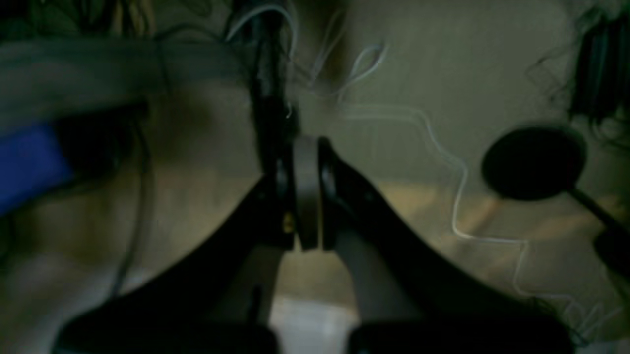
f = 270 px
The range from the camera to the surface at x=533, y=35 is 260 millimetres.
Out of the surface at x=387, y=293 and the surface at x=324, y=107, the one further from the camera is the surface at x=324, y=107.
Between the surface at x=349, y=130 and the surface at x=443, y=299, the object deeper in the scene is the surface at x=349, y=130.
